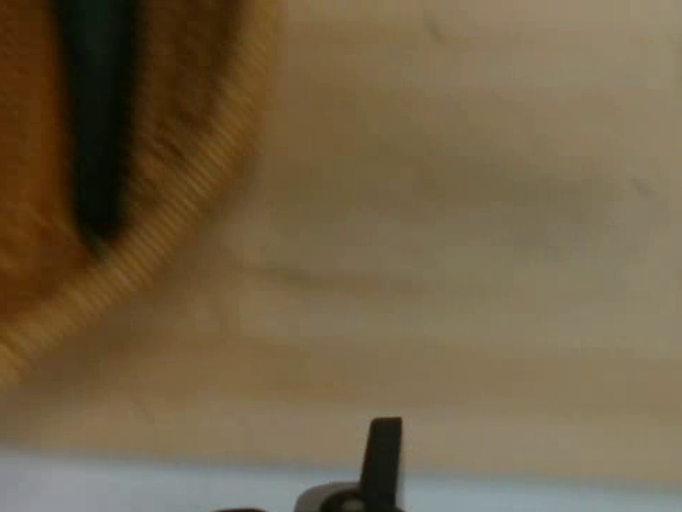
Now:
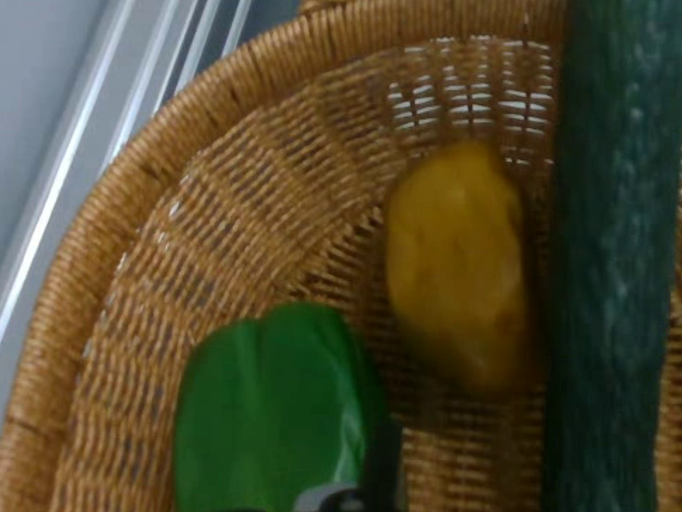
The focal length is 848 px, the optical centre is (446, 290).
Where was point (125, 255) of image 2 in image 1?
out of view
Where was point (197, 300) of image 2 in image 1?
out of view
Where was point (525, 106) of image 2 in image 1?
out of view
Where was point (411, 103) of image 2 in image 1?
out of view
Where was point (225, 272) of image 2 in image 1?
out of view
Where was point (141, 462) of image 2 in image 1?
out of view
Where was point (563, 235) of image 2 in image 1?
out of view
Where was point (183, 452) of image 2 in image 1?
out of view
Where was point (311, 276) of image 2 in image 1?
out of view
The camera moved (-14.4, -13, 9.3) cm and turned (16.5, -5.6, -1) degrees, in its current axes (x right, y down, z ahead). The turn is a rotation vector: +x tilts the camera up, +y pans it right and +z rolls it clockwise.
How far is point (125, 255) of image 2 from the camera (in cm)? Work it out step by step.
Same point in image 1: out of view, so can't triangulate
Estimated depth ≈ 30.0 cm
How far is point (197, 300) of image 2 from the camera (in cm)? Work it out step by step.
Same point in image 1: out of view, so can't triangulate
Estimated depth ≈ 32.7 cm
